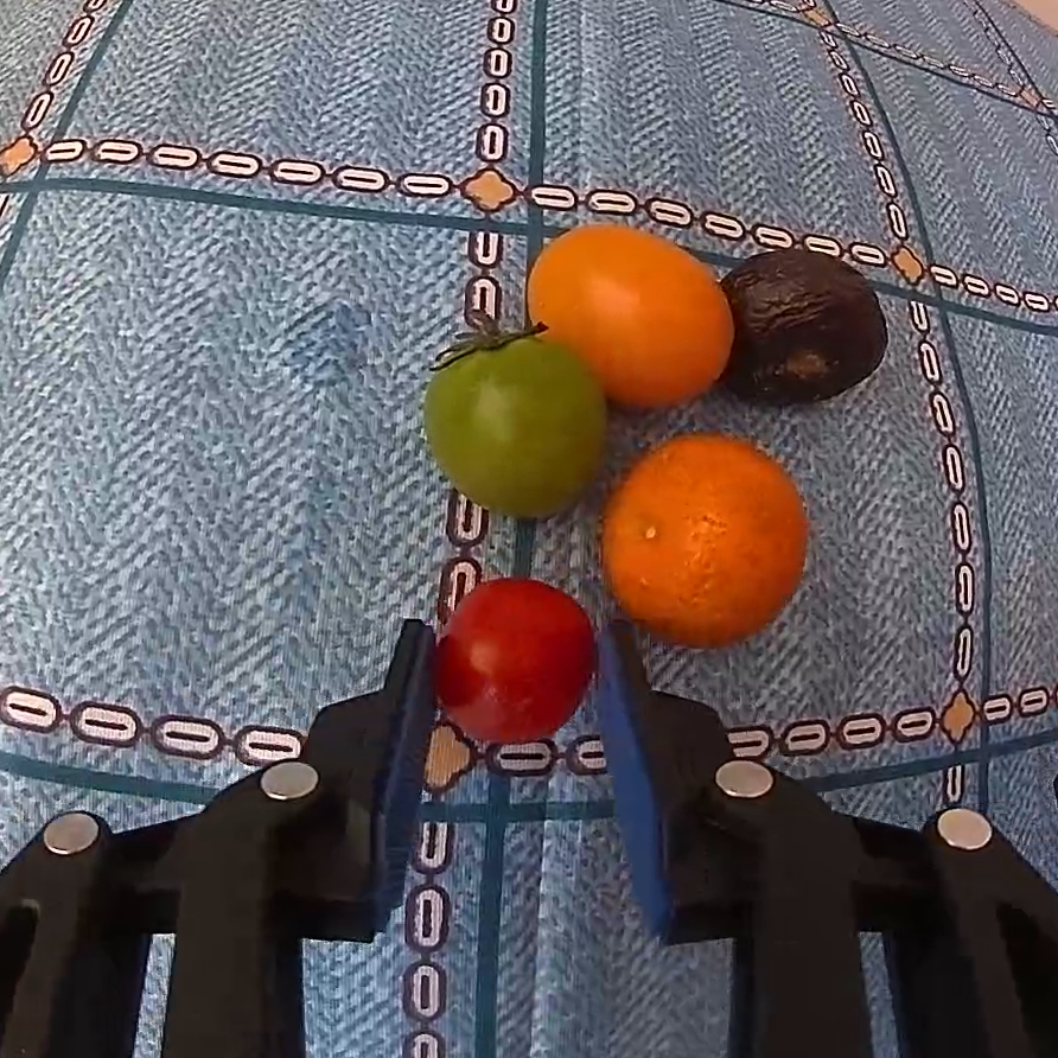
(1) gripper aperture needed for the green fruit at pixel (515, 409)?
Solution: 3.2 cm
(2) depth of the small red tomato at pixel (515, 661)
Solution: 11.5 cm
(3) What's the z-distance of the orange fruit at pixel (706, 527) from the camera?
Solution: 11.8 cm
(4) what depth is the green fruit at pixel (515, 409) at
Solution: 12.3 cm
